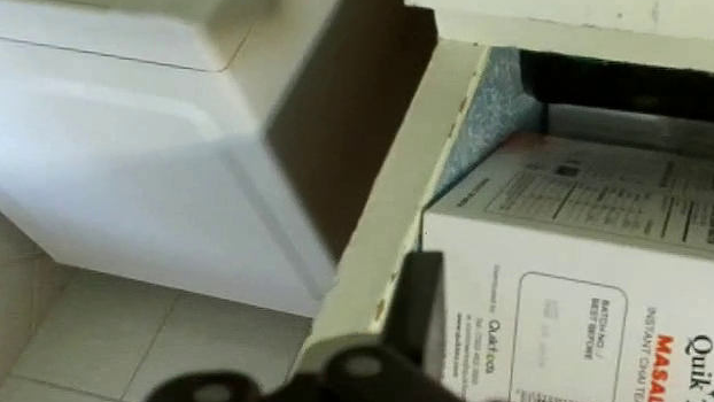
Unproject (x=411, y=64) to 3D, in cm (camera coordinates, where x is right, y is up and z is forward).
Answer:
(3.4, 8.4, 51.9)

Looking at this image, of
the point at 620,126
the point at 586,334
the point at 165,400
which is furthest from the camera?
the point at 620,126

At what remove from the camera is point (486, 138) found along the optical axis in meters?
0.361

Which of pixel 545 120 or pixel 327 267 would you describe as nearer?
pixel 545 120

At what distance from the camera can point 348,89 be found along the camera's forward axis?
0.451 metres

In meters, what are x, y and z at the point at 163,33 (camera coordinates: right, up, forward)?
(-0.074, 0.066, 0.348)

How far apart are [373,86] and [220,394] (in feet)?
1.237

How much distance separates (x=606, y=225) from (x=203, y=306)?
417 mm

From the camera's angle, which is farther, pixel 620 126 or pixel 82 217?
pixel 82 217

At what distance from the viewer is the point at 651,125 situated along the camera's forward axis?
411 mm

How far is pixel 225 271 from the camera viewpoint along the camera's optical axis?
1.762ft

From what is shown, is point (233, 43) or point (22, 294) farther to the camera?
point (22, 294)

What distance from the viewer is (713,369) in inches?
10.62

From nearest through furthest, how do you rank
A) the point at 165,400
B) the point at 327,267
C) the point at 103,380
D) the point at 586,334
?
1. the point at 165,400
2. the point at 586,334
3. the point at 327,267
4. the point at 103,380

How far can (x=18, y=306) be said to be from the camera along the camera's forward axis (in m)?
0.645

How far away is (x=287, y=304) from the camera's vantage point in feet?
1.831

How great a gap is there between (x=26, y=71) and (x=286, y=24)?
0.120 metres

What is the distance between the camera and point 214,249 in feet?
1.682

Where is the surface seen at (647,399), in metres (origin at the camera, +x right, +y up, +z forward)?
(0.101, -0.070, 0.283)

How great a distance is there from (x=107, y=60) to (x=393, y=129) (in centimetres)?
18.2

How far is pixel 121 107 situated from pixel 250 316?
26.3cm

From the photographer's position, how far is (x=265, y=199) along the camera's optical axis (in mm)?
435

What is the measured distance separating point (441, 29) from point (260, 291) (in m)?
0.261
